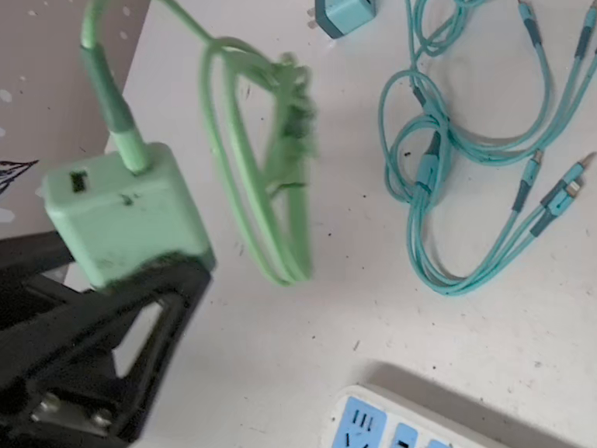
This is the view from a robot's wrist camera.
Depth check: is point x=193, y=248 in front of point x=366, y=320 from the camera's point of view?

yes

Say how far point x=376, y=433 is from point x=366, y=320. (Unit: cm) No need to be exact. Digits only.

9

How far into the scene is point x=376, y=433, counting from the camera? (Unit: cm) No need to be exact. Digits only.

31

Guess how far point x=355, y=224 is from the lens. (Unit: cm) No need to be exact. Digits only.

41

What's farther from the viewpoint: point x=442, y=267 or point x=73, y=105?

point x=73, y=105

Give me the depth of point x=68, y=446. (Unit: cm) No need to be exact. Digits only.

23

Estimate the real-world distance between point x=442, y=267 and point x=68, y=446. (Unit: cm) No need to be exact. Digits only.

22

